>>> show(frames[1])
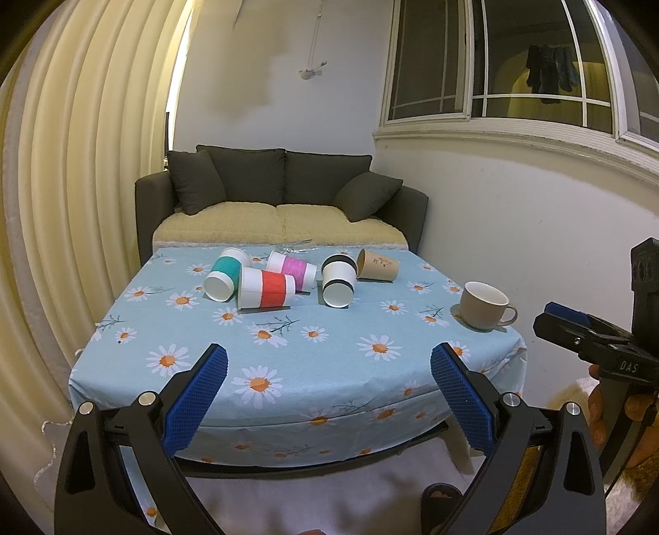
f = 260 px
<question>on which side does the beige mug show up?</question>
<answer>Right</answer>
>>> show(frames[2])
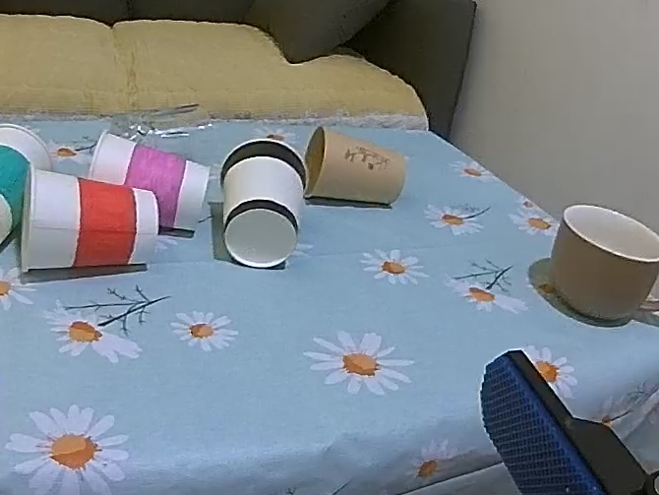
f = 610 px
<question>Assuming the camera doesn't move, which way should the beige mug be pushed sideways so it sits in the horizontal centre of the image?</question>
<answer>Left</answer>
